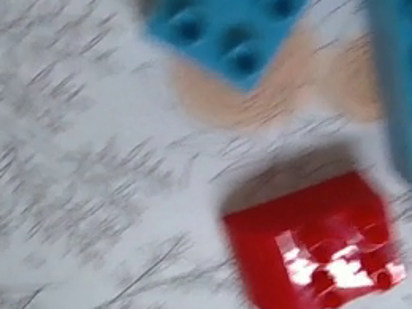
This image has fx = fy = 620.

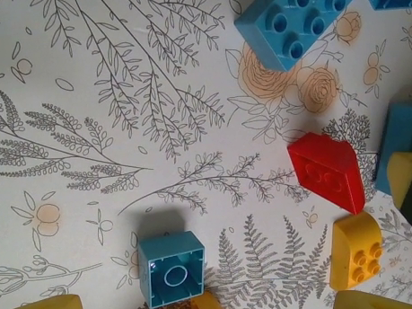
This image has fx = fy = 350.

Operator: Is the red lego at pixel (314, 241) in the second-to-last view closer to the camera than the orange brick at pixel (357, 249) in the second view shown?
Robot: Yes
